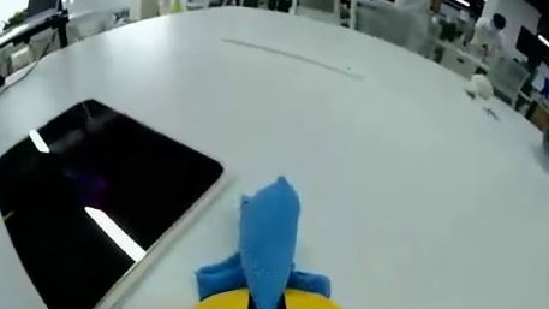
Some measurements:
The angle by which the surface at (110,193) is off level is 0°.
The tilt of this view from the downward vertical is 51°.
